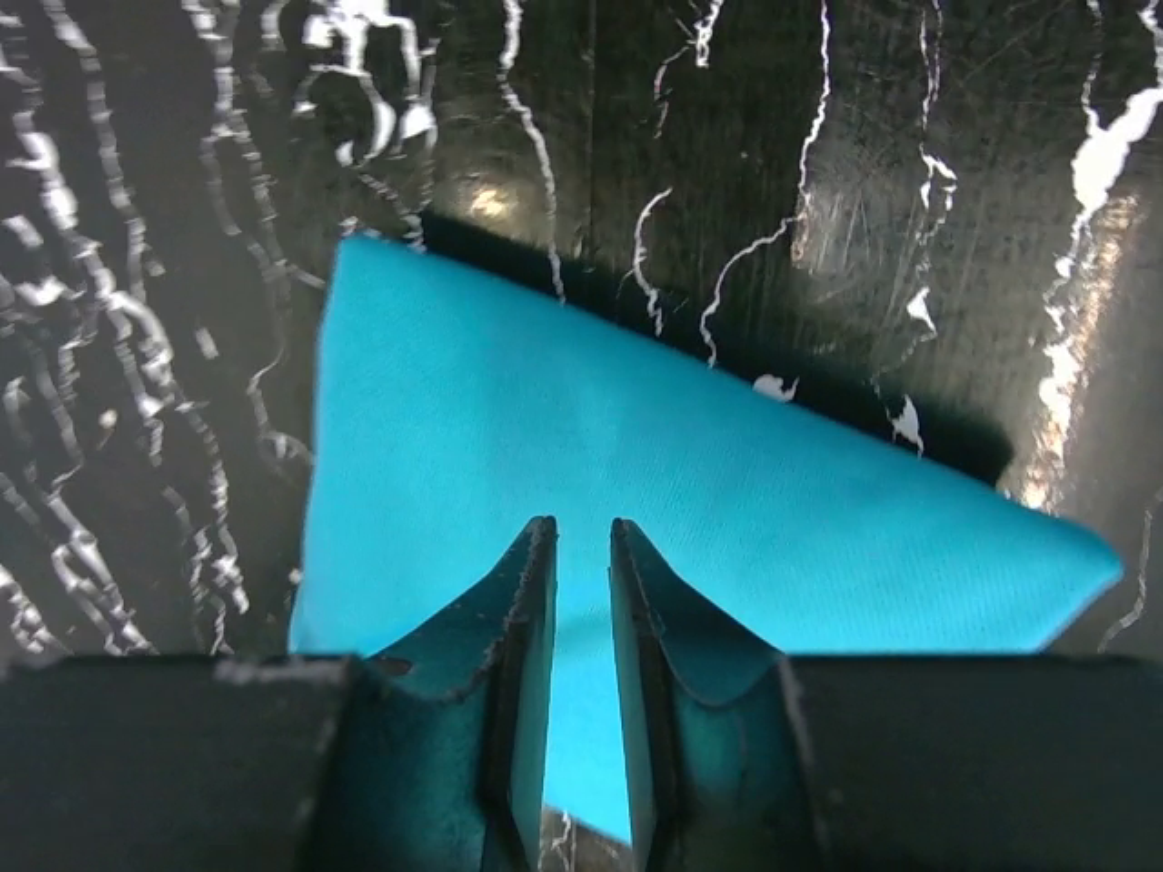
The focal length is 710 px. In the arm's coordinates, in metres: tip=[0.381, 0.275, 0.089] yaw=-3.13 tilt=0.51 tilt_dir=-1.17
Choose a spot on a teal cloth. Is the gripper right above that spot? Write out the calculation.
Teal cloth: at (486, 407)
Going straight down, the gripper lands at: (610, 467)
Error right in the image ~ -0.034 m
Error up in the image ~ 0.012 m
Image right, in the arm's axes = (cos(yaw), sin(yaw)) = (cos(-3.13), sin(-3.13)) = (-1.000, -0.012)
Image up, in the arm's axes = (-sin(yaw), cos(yaw)) = (0.012, -1.000)
Move = error right * image right + error up * image up = -0.034 * (-1.000, -0.012) + 0.012 * (0.012, -1.000) = (0.034, -0.012) m
New position = tip + move = (0.381, 0.275) + (0.034, -0.012) = (0.415, 0.263) m
Distance to move = sqrt(0.034**2 + (-0.012)**2) = 0.036 m
Lined up (within 0.02 m)? 0.036 >= 0.02, so no
